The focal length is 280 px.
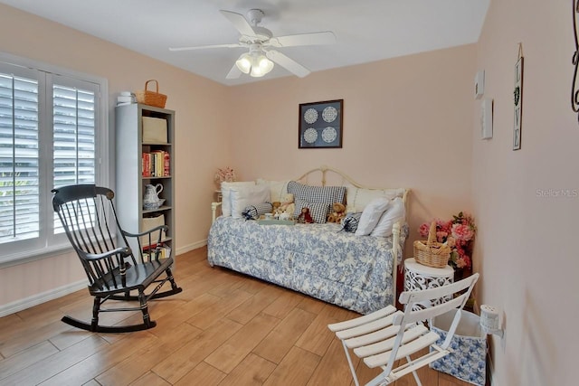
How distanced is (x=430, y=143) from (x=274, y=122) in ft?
6.79

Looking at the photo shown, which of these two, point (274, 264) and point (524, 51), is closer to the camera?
point (524, 51)

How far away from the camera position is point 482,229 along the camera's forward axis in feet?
7.09

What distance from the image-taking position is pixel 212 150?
4.23 m

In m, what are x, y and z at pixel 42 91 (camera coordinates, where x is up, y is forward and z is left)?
(0.87, 2.40, 2.12)

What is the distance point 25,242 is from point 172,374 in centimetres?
180

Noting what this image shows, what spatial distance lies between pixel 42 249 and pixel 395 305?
312 cm

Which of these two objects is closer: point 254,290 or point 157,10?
point 157,10

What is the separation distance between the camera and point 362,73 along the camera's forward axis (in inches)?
133

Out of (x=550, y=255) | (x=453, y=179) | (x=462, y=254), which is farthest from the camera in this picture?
(x=453, y=179)

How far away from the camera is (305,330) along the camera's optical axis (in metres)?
2.17

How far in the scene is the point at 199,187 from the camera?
4.08 meters

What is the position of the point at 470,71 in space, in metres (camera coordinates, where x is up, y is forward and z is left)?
(1.22, 2.82, -1.82)

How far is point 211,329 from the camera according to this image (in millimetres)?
2150

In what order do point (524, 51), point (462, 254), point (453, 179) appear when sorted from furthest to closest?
point (453, 179) > point (462, 254) > point (524, 51)

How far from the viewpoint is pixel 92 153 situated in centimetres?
280

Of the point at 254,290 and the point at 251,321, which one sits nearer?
the point at 251,321

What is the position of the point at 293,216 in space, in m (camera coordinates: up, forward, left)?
(-0.27, 3.27, -0.05)

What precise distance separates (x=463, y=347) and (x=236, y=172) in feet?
11.8

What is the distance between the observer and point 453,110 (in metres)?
2.92

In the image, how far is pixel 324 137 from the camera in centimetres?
367

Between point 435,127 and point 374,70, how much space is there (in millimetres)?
976

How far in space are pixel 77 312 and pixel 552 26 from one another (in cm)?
339
